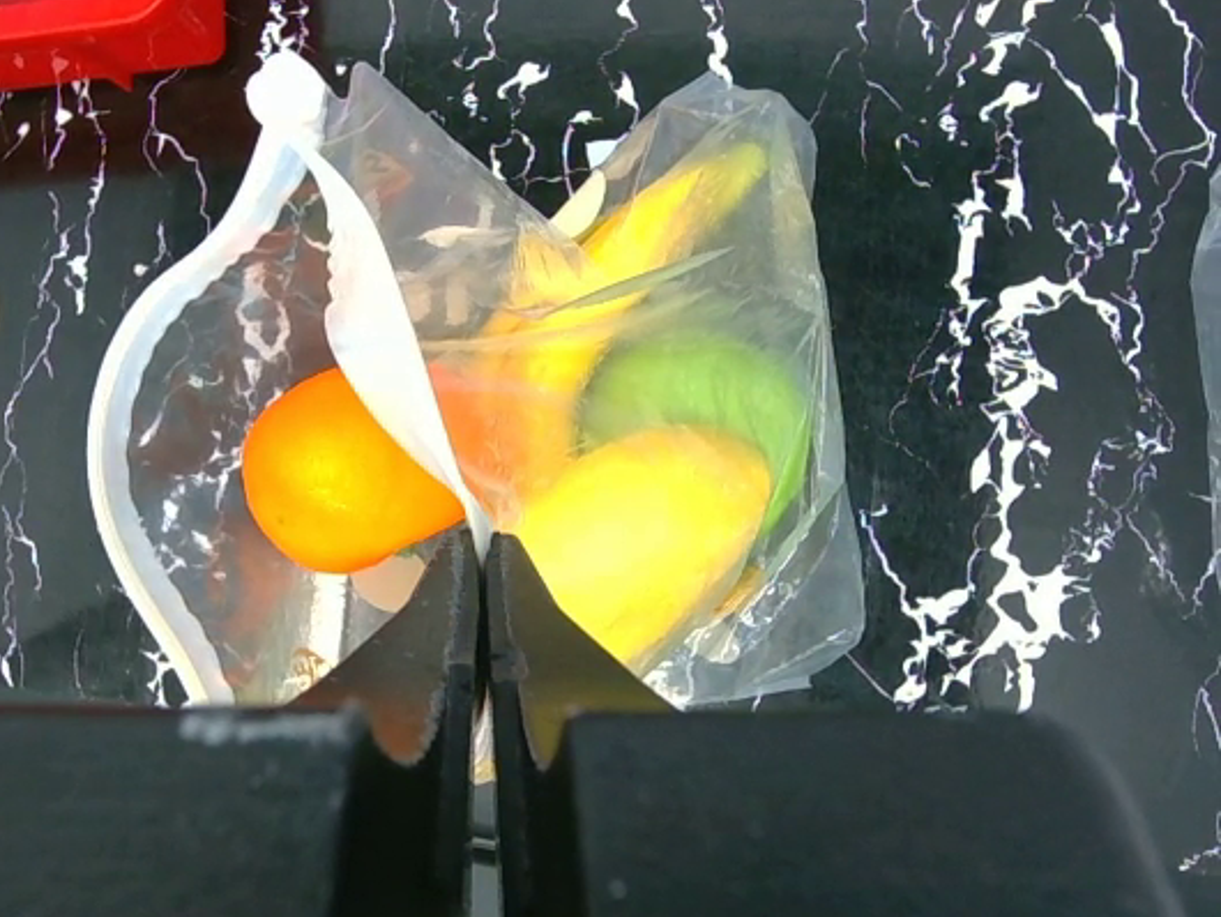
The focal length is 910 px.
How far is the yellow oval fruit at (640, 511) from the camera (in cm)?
26.1
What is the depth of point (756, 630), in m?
0.33
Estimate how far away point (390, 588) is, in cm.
28.6
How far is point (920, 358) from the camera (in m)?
0.35
